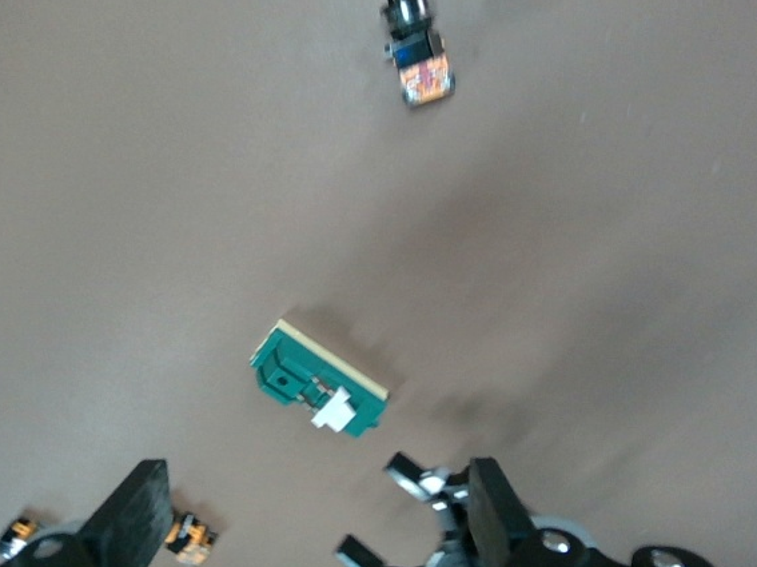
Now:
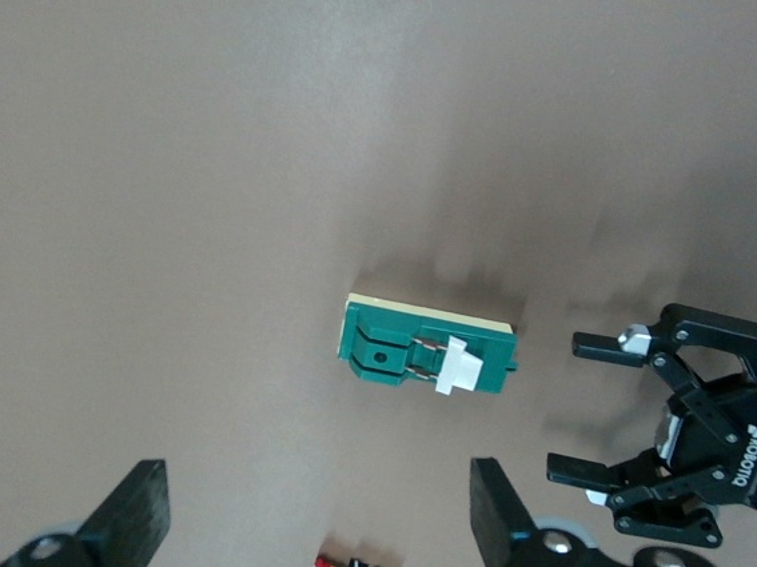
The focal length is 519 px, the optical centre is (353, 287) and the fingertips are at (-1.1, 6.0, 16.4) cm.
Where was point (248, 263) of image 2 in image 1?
[211, 262]
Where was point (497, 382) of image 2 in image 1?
[358, 430]
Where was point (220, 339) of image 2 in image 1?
[161, 309]
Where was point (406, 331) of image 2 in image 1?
[310, 370]
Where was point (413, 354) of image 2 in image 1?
[307, 387]
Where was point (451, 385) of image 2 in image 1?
[324, 422]
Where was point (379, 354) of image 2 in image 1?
[282, 378]
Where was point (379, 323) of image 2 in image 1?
[293, 355]
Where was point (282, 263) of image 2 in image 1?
[237, 274]
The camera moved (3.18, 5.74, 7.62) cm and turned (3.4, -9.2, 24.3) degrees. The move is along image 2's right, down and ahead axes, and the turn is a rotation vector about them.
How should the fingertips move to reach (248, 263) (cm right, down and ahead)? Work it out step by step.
In image 1: (211, 262)
Lens distortion: small
Without the rotation = (211, 262) rotated by (-3.4, 9.2, -24.3) degrees = (304, 334)
Shift in y = 334 − 263 = 71 px
Pixels from centre = 334 − 287 = 47 px
Depth = (focal length × move down − pixels from centre × move ahead) ÷ shift = (519 × 5.74 − 47 × 7.62) ÷ 71 = (2979.06 − 358.14) ÷ 71 = 2620.92 ÷ 71 = 36.9 cm
Right of the camera = (x − centre x) × depth ÷ focal length = (248 − 353) × 36.9 ÷ 519 = -7.5 cm
Down from the camera = (y − centre y) × depth ÷ focal length = (263 − 287) × 36.9 ÷ 519 = -1.7 cm
Offset = (right, down, depth) − fingertips = (-7.5, -1.7, 36.9) − (-1.1, 6.0, 16.4) = (-6.4, -7.7, 20.5) cm
Between the fingers? no
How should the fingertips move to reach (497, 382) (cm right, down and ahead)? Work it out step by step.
In image 1: (358, 430)
Lens distortion: small
Without the rotation = (358, 430) rotated by (-3.4, 9.2, -24.3) degrees = (509, 433)
Shift in y = 433 − 382 = 51 px
Pixels from centre = 433 − 287 = 146 px
Depth = (focal length × move down − pixels from centre × move ahead) ÷ shift = (519 × 5.74 − 146 × 7.62) ÷ 51 = (2979.06 − 1112.52) ÷ 51 = 1866.54 ÷ 51 = 36.6 cm
Right of the camera = (x − centre x) × depth ÷ focal length = (497 − 353) × 36.6 ÷ 519 = 10.2 cm
Down from the camera = (y − centre y) × depth ÷ focal length = (382 − 287) × 36.6 ÷ 519 = 6.7 cm
Offset = (right, down, depth) − fingertips = (10.2, 6.7, 36.6) − (-1.1, 6.0, 16.4) = (11.3, 0.7, 20.2) cm
Between the fingers? no
